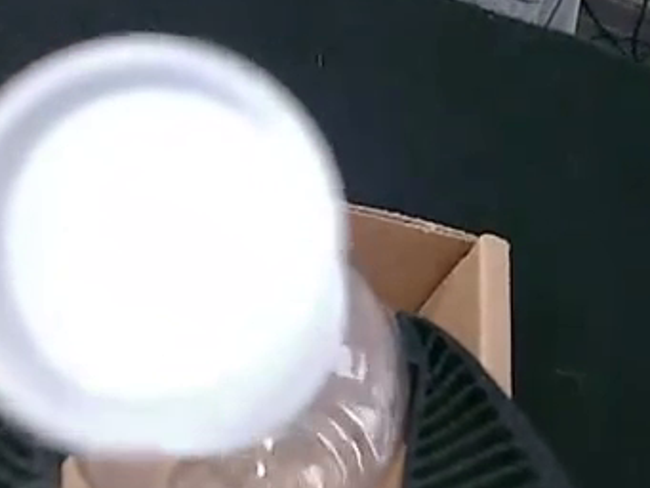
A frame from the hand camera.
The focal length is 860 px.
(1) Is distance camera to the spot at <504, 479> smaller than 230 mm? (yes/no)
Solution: yes
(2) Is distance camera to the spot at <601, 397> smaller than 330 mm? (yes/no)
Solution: yes
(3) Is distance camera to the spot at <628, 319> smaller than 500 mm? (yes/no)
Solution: yes
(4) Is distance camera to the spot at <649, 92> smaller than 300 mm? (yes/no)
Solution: yes
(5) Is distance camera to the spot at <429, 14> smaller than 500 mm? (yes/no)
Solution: yes
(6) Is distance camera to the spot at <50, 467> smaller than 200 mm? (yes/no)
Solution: yes
